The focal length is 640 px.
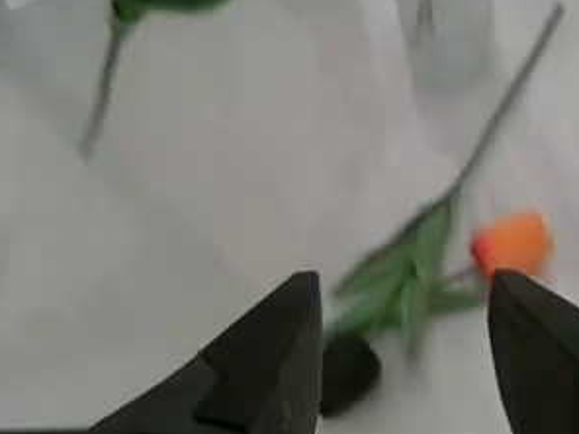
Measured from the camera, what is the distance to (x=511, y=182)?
1.270ft

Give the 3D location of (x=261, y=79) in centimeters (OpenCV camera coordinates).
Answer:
(-2.1, -10.6, 49.0)

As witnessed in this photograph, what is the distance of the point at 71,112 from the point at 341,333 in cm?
31.2

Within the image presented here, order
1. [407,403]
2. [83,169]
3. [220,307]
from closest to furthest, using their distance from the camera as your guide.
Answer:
[407,403], [220,307], [83,169]

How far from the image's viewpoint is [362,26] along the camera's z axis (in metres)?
0.489

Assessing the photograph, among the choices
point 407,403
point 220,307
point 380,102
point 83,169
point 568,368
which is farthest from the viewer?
point 83,169

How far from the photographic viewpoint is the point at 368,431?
341 millimetres

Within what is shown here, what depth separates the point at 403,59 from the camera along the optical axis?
0.461 m

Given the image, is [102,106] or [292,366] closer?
[292,366]

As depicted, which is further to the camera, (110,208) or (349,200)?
(110,208)

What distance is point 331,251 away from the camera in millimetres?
400

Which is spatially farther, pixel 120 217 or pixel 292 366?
pixel 120 217

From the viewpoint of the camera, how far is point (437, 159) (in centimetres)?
41.1

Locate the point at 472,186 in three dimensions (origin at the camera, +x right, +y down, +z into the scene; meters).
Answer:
(0.116, -0.019, 0.394)

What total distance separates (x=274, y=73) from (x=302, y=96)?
0.119 feet

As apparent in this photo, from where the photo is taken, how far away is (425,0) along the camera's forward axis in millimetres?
384

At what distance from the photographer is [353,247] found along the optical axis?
0.397 m

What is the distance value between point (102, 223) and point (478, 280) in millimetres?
263

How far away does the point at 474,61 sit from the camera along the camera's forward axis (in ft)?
1.395

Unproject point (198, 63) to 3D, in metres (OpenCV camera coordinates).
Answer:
(-0.072, -0.124, 0.518)

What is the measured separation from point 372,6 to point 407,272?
9.49 inches

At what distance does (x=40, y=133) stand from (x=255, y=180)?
201mm

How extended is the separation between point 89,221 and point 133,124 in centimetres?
8.7
